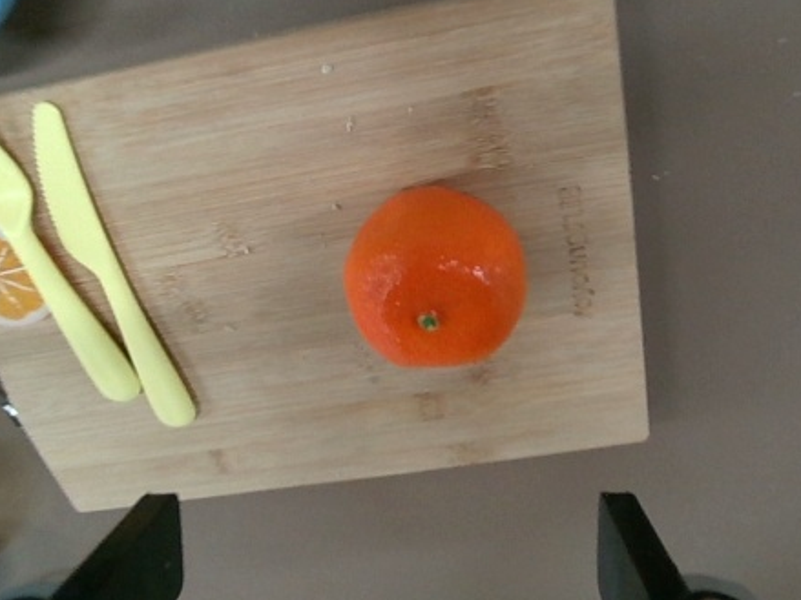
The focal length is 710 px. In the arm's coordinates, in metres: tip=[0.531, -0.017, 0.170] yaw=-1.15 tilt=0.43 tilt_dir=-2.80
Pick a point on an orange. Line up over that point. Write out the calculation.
Orange: at (436, 278)
Going straight down, the gripper lands at: (417, 259)
Offset right in the picture ≈ 0.007 m
Offset up in the picture ≈ -0.008 m
Picture right, in the arm's axes = (cos(yaw), sin(yaw)) = (cos(-1.15), sin(-1.15)) = (0.408, -0.913)
Picture up, in the arm's axes = (-sin(yaw), cos(yaw)) = (0.913, 0.408)
Move = offset right × picture right + offset up × picture up = 0.007 × (0.408, -0.913) + (-0.008) × (0.913, 0.408) = (-0.004, -0.010) m
Goal = tip + move = (0.531, -0.017) + (-0.004, -0.010) = (0.527, -0.027) m
Distance to move = √((-0.004)² + (-0.010)²) = 0.011 m
Lined up before the move (within 0.02 m)? 0.011 < 0.02, so yes
